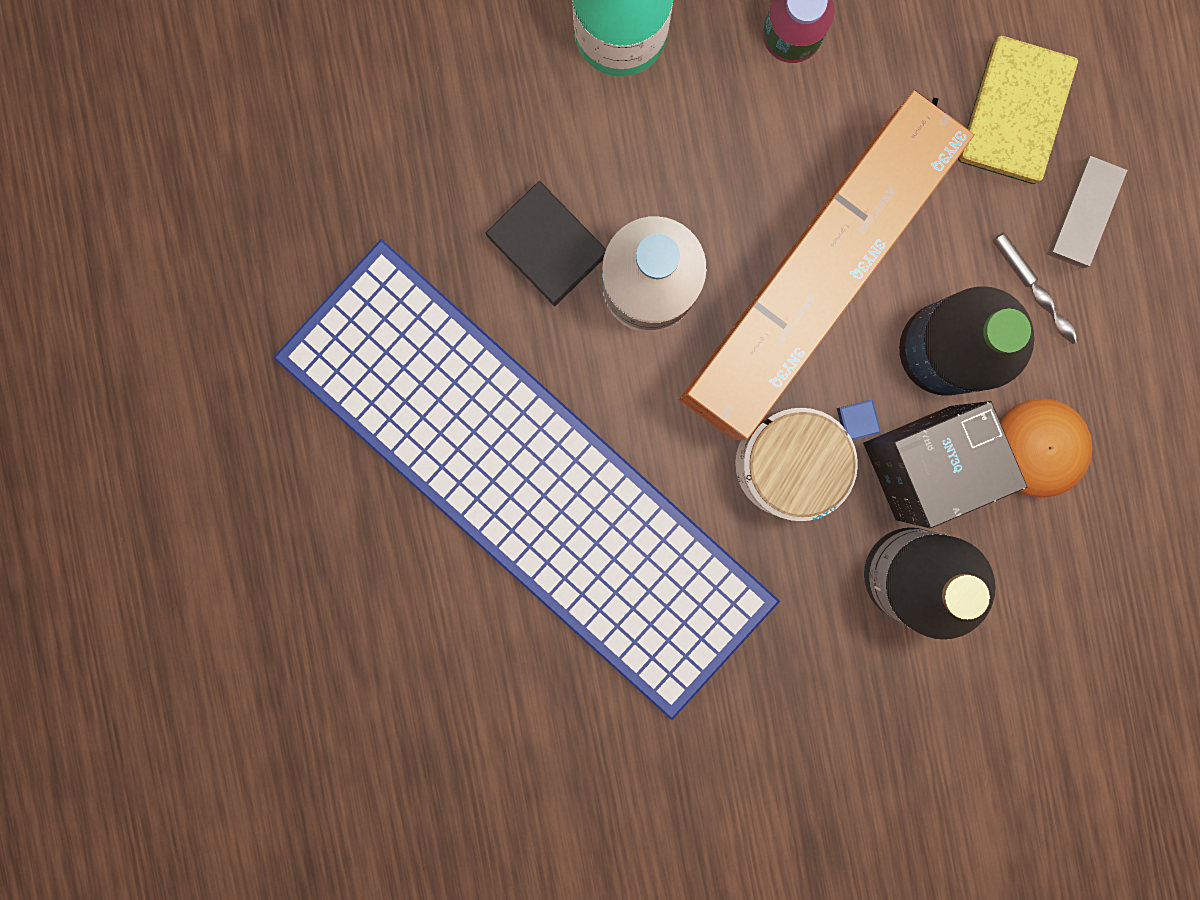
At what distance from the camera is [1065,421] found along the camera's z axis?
1886mm

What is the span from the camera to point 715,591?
193.5 centimetres

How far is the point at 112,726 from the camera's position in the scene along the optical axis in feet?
6.40

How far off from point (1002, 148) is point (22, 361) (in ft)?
2.65

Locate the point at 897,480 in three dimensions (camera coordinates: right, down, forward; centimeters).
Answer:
(22.5, 2.3, 182.2)

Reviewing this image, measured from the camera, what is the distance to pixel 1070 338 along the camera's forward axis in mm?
1943

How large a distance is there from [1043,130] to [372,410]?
0.58 metres

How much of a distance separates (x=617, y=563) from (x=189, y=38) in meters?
0.55

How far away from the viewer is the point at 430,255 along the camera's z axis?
76.84 inches

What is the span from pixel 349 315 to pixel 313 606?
0.24 metres

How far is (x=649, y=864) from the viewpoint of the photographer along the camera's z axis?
6.404 feet

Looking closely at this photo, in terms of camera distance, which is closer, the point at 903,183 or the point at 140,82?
the point at 903,183

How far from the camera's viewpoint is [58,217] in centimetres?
195.2

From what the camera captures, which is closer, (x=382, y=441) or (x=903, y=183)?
(x=903, y=183)

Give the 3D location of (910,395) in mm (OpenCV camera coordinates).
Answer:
(251, -44, 1952)

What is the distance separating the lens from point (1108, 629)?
195.2cm
